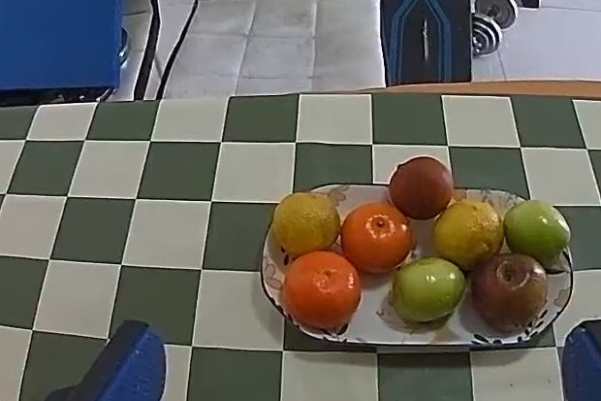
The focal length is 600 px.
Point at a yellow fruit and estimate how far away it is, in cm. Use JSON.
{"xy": [465, 238], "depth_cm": 48.1}
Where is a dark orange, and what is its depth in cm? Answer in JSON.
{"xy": [320, 294], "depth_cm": 45.0}
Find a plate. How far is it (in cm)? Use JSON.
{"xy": [374, 325], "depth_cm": 48.2}
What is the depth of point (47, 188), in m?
0.56
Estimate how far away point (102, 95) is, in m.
1.03
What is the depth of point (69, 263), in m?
0.51
